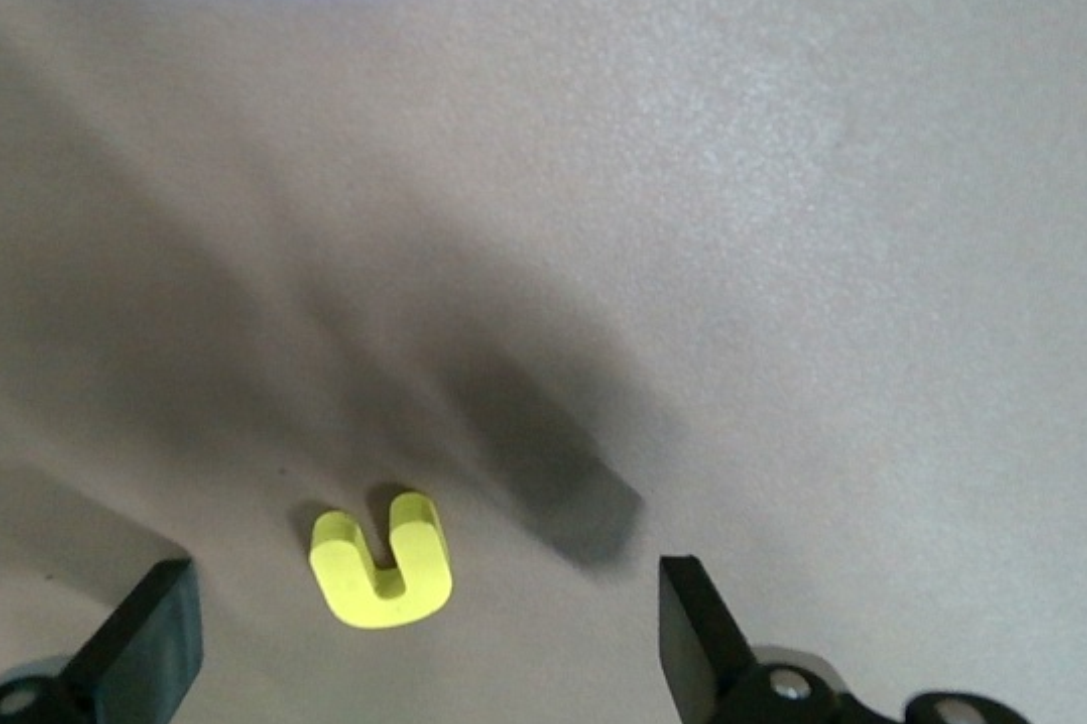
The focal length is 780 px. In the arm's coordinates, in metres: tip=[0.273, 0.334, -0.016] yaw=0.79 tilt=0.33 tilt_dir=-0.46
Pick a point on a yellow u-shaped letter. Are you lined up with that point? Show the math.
Yellow u-shaped letter: at (368, 597)
Where the gripper would land: (431, 567)
Error right in the image ≈ -0.012 m
Error up in the image ≈ 0.012 m, after correcting for the viewing angle (in raw pixels, the point is below the landing spot)
Image right, in the arm's axes = (cos(yaw), sin(yaw)) = (cos(0.79), sin(0.79)) = (0.704, 0.710)
Image up, in the arm's axes = (-sin(yaw), cos(yaw)) = (-0.710, 0.704)
Move = error right × image right + error up × image up = -0.012 × (0.704, 0.710) + 0.012 × (-0.710, 0.704) = (-0.017, 0.000) m
Goal = tip + move = (0.273, 0.334) + (-0.017, 0.000) = (0.256, 0.334) m
Length of the move = √((-0.017)² + 0.000²) = 0.017 m
Lined up (within 0.02 m)? 0.017 < 0.02, so yes
